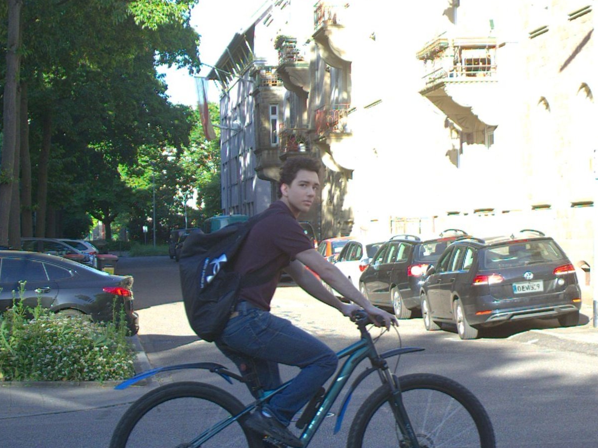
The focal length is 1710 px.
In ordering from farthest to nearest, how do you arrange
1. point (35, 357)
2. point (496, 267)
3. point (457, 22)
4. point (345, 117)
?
1. point (345, 117)
2. point (457, 22)
3. point (496, 267)
4. point (35, 357)

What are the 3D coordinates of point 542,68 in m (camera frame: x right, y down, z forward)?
(4.94, -3.14, 34.67)

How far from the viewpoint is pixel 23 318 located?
19.2 metres

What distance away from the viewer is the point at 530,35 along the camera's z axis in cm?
3525

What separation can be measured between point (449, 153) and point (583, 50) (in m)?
20.4

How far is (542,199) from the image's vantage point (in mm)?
34890

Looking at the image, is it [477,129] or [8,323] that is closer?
[8,323]

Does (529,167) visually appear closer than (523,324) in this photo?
No

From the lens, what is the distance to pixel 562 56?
33.1 m

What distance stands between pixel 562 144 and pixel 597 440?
23177 mm

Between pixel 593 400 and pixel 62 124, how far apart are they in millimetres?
60034

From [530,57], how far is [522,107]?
40.4 inches

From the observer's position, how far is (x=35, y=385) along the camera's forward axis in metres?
17.9

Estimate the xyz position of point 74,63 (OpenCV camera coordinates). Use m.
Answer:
(-7.50, -5.31, 57.18)

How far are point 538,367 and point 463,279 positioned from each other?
20.2 ft

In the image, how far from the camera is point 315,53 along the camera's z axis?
231 ft

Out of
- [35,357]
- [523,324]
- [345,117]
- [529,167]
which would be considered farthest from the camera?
[345,117]

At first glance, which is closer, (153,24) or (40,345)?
(40,345)

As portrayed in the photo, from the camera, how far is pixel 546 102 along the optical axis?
113 ft

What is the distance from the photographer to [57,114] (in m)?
73.2

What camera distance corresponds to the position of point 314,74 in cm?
6738

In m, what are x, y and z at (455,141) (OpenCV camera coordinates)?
(3.97, -2.07, 43.31)

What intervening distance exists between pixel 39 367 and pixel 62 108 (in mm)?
55538
